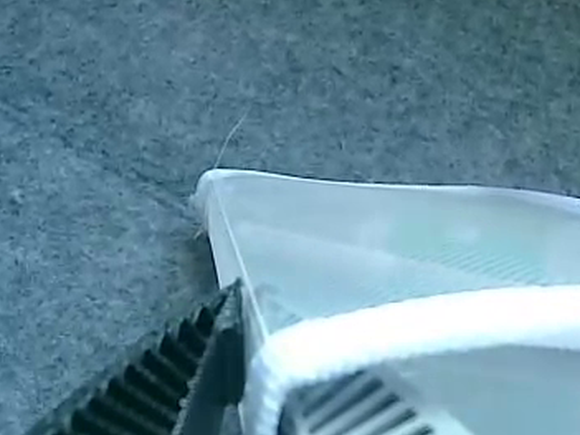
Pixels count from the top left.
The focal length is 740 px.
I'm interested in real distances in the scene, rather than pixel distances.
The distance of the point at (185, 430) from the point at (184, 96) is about 9.6 inches.
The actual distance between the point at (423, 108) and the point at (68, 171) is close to 6.3 inches.
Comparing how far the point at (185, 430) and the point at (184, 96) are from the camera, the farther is the point at (184, 96).
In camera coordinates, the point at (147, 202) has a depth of 12.2 inches.
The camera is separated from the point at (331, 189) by 12.5 inches.
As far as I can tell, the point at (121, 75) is 13.0 inches from the camera.
